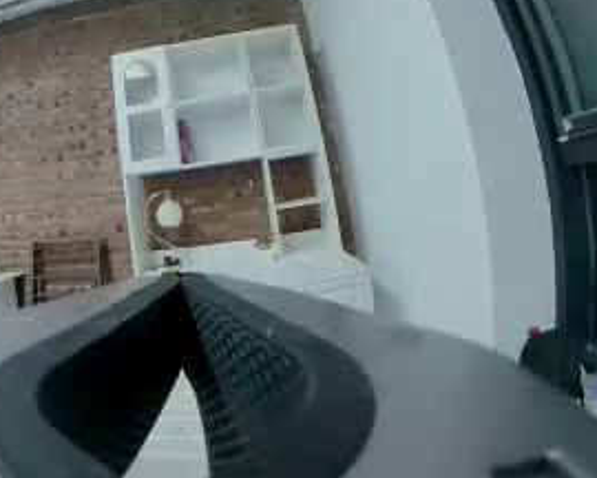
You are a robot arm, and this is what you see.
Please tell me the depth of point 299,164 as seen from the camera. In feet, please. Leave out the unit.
6.3
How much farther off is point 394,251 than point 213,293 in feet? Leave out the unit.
4.6
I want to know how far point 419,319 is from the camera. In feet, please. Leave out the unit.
4.5
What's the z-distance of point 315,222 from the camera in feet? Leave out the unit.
6.5
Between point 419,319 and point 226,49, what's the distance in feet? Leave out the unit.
5.0
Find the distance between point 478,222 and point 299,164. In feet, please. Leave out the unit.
3.8
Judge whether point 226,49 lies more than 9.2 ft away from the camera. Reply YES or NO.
NO
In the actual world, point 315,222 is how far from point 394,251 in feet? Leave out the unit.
2.0
